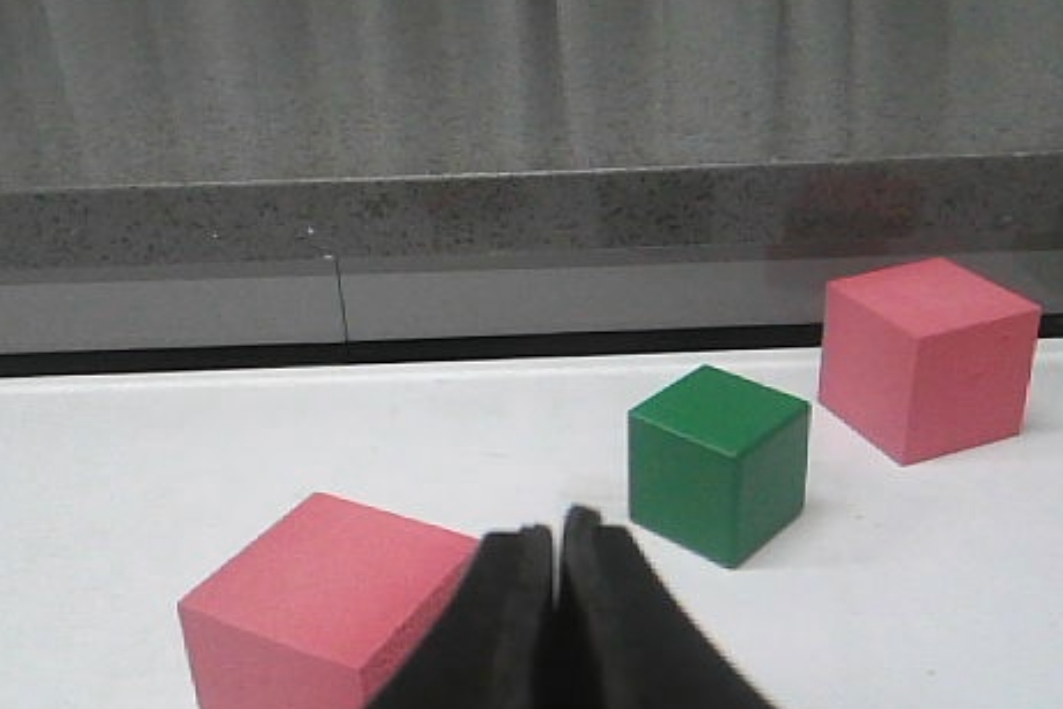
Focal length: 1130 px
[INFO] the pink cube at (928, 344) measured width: 8.3 cm
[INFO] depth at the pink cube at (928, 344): 44.2 cm
